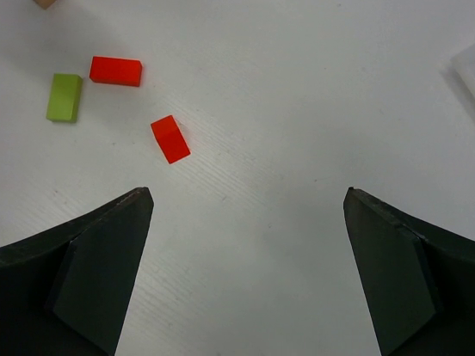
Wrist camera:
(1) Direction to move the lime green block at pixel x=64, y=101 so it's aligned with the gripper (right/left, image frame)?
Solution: right
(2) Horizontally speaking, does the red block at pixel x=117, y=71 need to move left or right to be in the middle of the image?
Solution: right
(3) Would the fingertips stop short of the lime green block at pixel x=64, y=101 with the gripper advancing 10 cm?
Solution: yes
